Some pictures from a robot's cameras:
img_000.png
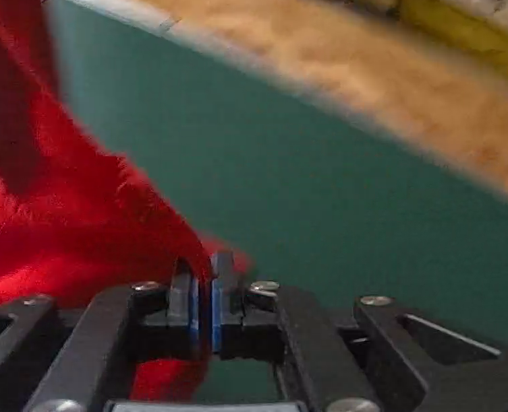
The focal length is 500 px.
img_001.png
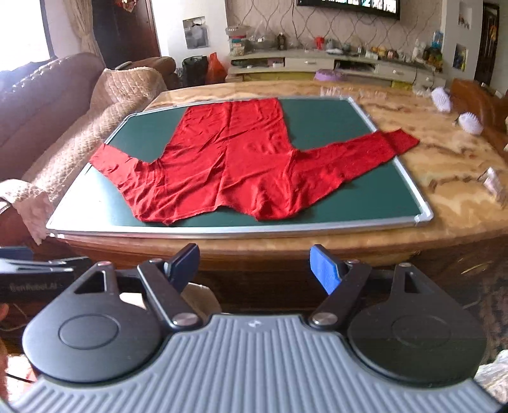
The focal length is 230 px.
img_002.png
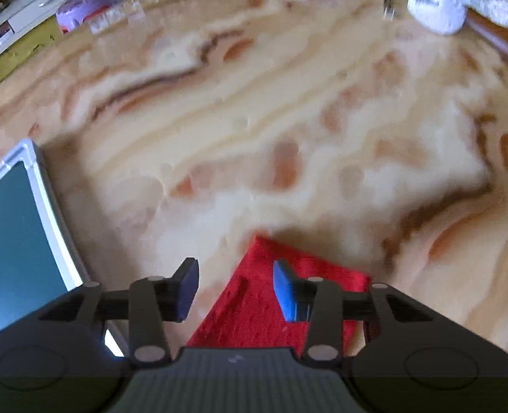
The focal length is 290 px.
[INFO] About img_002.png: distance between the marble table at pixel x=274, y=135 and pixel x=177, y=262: 12 cm
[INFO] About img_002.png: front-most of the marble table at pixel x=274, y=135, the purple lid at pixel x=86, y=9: the marble table
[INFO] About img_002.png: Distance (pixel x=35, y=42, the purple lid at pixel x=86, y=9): 54 cm
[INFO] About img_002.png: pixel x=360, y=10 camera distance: 31 cm
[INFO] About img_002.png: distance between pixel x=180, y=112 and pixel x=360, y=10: 28 cm
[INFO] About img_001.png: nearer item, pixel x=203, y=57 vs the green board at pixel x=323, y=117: the green board at pixel x=323, y=117
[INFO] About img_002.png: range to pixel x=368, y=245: 19 cm
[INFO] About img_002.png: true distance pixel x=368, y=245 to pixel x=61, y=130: 30 cm
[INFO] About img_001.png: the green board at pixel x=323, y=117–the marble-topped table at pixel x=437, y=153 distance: 39 cm
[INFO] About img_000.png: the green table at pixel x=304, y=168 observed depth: 53 cm
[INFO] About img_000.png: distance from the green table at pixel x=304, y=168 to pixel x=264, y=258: 13 cm
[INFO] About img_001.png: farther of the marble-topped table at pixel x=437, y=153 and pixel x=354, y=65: pixel x=354, y=65
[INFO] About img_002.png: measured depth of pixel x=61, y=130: 25 cm
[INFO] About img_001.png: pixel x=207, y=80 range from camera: 216 cm
